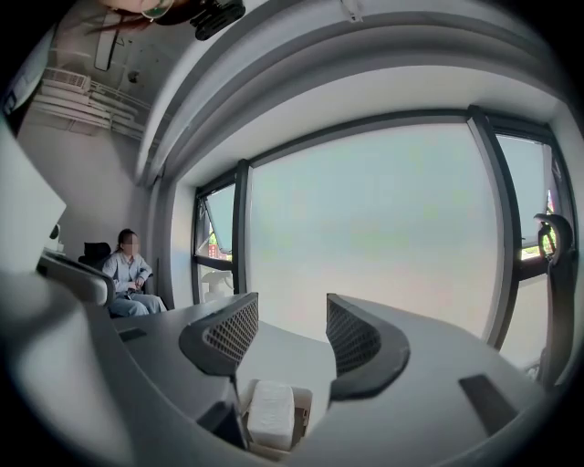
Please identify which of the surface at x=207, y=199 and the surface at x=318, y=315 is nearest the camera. the surface at x=318, y=315
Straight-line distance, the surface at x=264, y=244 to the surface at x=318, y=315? 57.8 cm
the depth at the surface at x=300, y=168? 84.7 cm
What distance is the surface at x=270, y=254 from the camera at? 92.9 cm
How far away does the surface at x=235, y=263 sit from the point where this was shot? 95.9 cm
